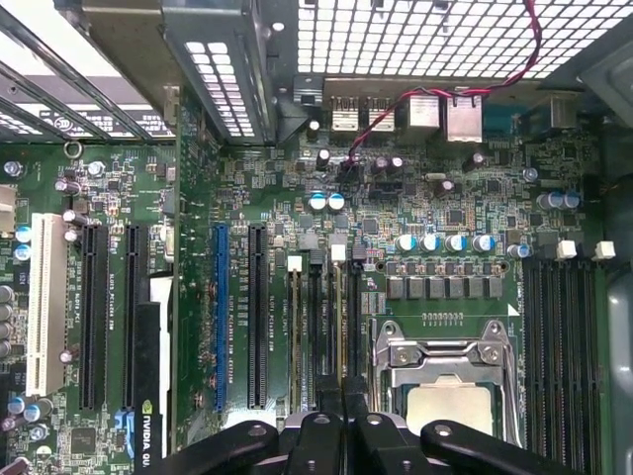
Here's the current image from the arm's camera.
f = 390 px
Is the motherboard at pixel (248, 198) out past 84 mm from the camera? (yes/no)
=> yes
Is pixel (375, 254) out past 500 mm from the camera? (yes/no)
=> no
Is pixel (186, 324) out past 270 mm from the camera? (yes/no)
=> no
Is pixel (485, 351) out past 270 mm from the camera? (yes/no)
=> no
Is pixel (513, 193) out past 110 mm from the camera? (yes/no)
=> yes
